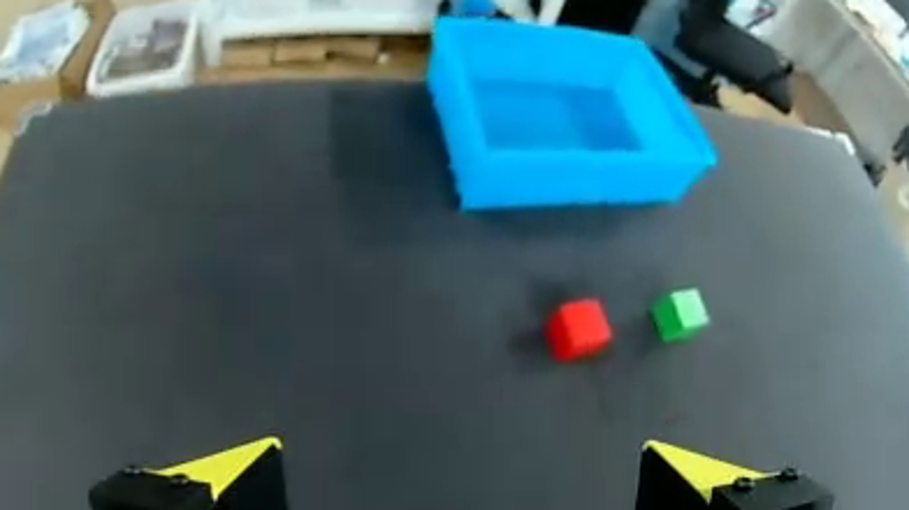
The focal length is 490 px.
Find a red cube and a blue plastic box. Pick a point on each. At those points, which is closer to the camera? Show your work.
Red cube: at (576, 332), depth ≈ 31.9 cm
Blue plastic box: at (557, 112), depth ≈ 46.3 cm
Depths: 31.9 < 46.3
Answer: red cube
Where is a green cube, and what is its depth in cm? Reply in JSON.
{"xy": [680, 314], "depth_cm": 34.8}
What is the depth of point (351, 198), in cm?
36.3
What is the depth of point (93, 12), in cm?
105.3
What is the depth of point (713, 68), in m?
1.31
